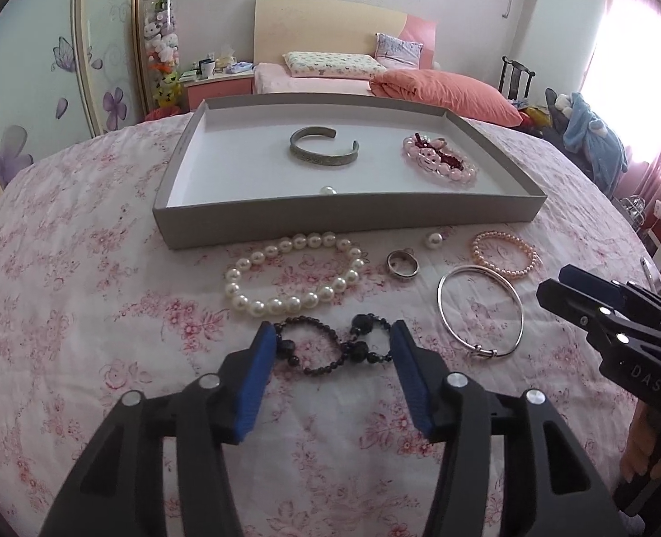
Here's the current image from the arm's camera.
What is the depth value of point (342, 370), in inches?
5.1 inches
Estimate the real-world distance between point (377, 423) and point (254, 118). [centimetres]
31.5 centimetres
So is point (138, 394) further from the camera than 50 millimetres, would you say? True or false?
True
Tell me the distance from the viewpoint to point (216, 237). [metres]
0.160 metres
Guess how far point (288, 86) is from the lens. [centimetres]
126.1 centimetres
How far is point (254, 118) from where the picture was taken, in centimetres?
27.8 centimetres
